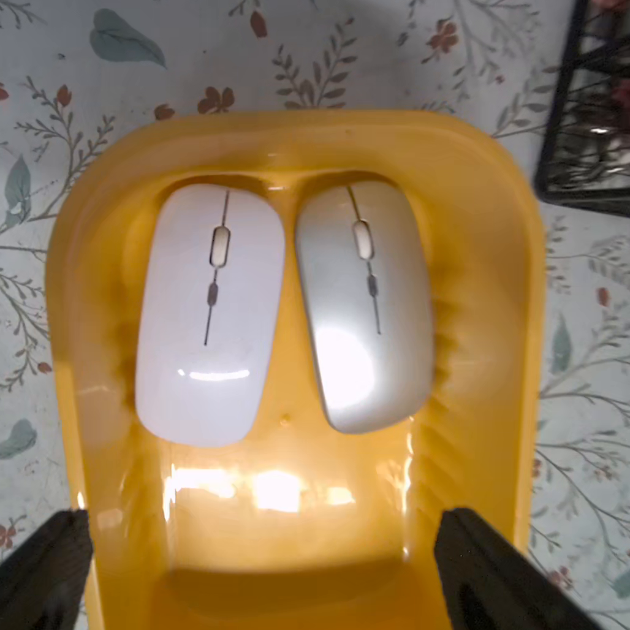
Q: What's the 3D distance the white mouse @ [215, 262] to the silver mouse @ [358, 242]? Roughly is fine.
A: About 6 centimetres.
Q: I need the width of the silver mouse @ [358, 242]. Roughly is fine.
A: About 5 centimetres.
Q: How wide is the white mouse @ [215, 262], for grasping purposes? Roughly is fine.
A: About 5 centimetres.
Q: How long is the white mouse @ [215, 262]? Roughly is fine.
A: About 9 centimetres.
